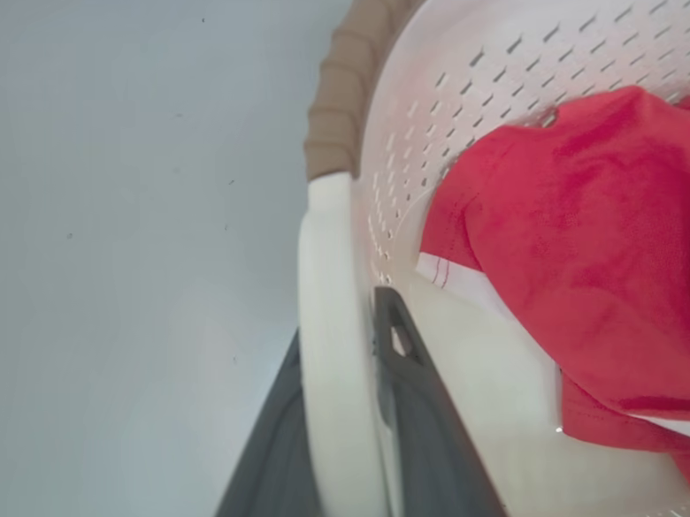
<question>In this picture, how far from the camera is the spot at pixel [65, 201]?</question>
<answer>The spot at pixel [65, 201] sits 33.6 cm from the camera.</answer>
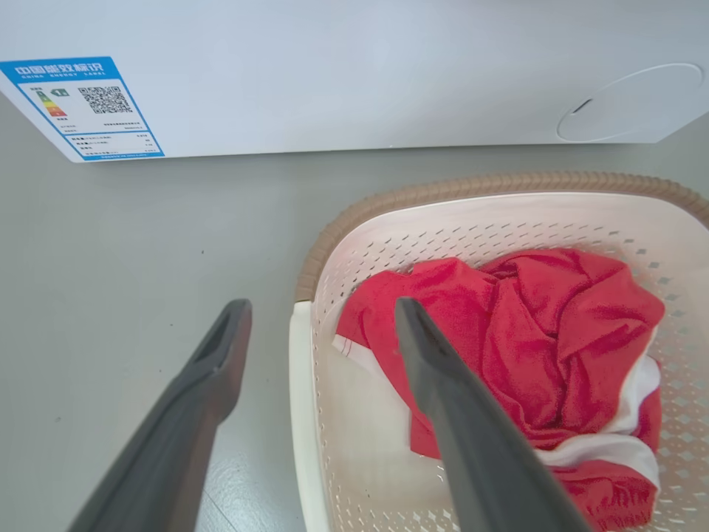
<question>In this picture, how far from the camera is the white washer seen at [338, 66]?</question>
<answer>The white washer seen at [338, 66] sits 23.1 cm from the camera.</answer>
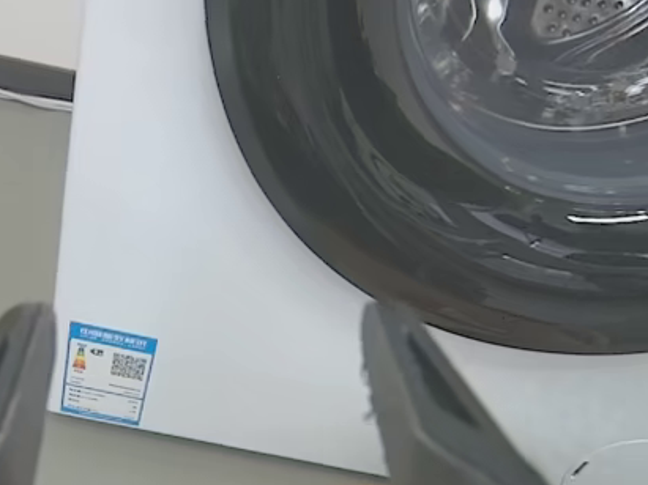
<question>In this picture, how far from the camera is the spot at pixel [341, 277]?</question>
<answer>The spot at pixel [341, 277] sits 55.1 cm from the camera.</answer>
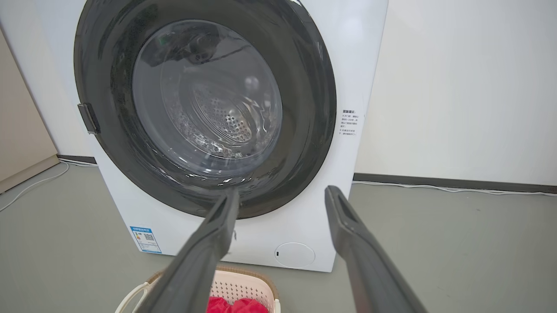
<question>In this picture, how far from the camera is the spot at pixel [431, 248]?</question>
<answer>The spot at pixel [431, 248] sits 67.6 cm from the camera.</answer>
